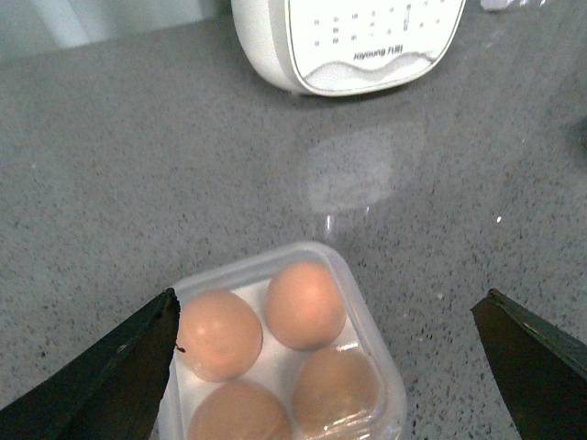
Q1. how much left or right till im lined up with the smooth brown egg seen at column 241, row 410
(in metres) Number only. Use signs: + is right.
A1. -0.029

Q2. What is the distance between the camera and the smooth brown egg seen at column 241, row 410? (in metres) Number only.
A2. 0.141

Q3. Along the gripper's pointing direction, how far is the fingertip plane from the box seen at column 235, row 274? (in metres) Number only.
A3. 0.061

Q4. Left or right of the gripper: the box?
A4. left

